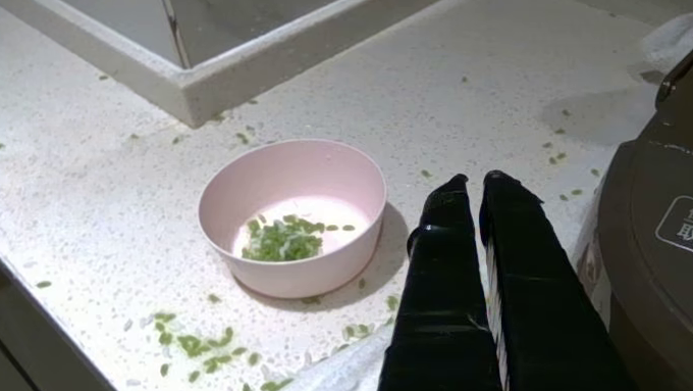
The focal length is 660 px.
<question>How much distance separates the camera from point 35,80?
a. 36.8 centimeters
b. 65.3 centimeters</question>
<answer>b. 65.3 centimeters</answer>
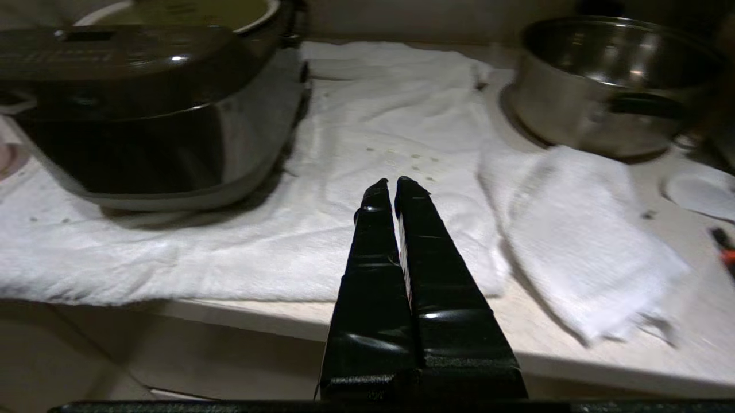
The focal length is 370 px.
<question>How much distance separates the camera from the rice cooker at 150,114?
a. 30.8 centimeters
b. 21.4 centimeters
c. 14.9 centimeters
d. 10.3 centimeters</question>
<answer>a. 30.8 centimeters</answer>
